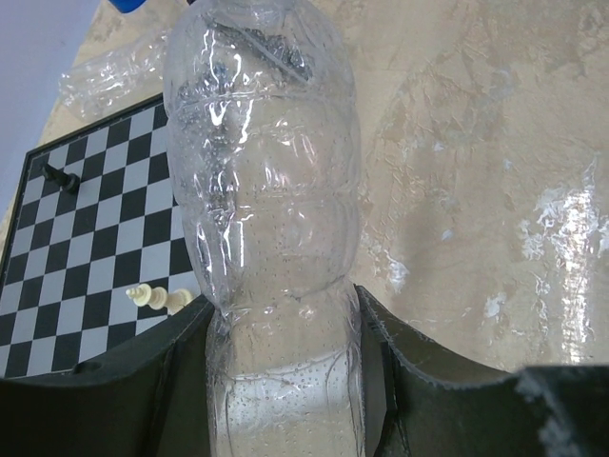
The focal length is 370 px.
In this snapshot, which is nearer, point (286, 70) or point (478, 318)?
point (286, 70)

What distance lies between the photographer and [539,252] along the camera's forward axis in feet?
0.825

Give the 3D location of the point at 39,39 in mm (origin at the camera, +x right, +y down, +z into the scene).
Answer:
(-425, -301, 575)

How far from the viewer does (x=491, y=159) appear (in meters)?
0.285

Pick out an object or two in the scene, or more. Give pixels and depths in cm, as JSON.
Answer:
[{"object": "bottle", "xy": [265, 189], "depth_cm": 8.7}]

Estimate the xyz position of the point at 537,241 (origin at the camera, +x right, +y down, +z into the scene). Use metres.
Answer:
(0.157, 0.007, 0.255)

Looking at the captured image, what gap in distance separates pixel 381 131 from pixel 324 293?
264 millimetres

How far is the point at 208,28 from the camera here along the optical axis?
0.089 meters

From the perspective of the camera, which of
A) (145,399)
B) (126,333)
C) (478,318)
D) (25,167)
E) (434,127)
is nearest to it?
(145,399)

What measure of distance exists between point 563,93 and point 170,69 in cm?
30.2

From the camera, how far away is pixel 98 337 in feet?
1.151

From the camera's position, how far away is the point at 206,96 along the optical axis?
0.286 feet

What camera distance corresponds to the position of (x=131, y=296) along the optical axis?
0.893 feet

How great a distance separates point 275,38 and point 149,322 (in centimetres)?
30.9

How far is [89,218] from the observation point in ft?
1.353

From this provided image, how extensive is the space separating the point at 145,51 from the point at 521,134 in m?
0.441

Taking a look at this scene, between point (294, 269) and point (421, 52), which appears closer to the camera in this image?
point (294, 269)

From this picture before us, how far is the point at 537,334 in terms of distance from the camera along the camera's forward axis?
0.237 m
